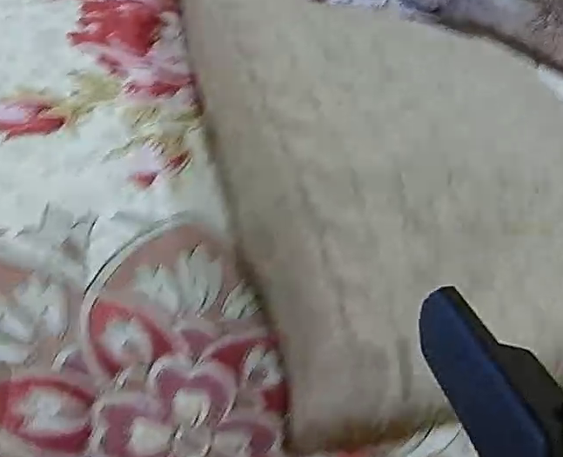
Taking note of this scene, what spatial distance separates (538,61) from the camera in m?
0.48

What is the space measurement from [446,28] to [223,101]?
30.7cm

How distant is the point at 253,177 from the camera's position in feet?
0.53

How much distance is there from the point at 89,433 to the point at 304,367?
0.197 feet

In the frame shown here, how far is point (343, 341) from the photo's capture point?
131mm

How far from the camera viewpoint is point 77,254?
16.1 centimetres

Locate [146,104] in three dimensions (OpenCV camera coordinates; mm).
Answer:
(-56, -51, 213)

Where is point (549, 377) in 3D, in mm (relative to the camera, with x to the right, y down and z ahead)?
(47, 27, 83)

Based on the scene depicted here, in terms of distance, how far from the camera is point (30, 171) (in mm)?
171

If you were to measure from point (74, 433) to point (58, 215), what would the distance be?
73mm

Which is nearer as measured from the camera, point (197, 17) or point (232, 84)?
point (232, 84)

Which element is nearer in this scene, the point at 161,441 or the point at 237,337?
the point at 161,441

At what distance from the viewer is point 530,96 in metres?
0.27

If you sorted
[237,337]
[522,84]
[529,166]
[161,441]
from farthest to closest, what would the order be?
[522,84] > [529,166] > [237,337] > [161,441]

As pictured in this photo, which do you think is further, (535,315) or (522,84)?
(522,84)

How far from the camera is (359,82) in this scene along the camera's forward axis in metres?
0.19

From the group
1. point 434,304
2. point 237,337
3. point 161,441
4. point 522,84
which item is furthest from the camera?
point 522,84

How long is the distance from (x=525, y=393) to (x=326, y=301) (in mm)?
64

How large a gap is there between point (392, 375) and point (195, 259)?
3.12 inches

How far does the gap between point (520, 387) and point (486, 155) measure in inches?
5.11

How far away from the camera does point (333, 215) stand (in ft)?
0.48

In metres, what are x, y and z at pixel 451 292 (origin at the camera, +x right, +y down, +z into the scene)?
(0.037, 0.014, 0.111)

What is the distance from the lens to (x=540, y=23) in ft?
1.41
